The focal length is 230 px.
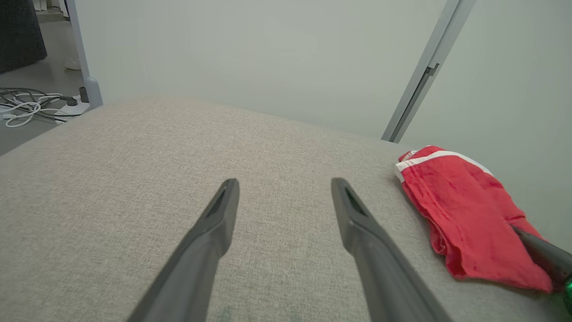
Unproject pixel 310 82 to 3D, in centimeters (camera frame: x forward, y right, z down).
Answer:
(72.6, 7.6, -24.5)

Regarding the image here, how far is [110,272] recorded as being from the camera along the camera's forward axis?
15.9 cm

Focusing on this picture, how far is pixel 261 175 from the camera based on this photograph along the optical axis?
0.898 ft

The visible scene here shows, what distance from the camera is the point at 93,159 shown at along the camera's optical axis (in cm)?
25.3

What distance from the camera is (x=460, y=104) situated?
2.342 ft

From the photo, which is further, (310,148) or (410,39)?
(410,39)

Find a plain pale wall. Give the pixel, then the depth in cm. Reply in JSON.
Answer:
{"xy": [272, 49], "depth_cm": 69.2}

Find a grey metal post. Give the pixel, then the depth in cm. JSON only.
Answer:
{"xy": [428, 67], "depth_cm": 68.0}

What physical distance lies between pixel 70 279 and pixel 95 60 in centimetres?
88.2

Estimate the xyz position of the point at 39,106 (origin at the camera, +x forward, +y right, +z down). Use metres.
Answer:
(0.987, -1.088, -0.243)

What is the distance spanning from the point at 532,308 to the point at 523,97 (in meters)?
0.783

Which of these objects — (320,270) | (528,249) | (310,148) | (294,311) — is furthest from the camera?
(310,148)

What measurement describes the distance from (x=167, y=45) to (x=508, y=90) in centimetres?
105.9

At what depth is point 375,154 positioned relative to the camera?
378 millimetres

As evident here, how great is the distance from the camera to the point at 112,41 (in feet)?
2.379

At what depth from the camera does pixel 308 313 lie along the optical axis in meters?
0.160

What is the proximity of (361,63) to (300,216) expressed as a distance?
23.88 inches

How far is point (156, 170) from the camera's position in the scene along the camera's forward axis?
0.251 metres

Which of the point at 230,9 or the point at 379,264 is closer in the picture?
the point at 379,264
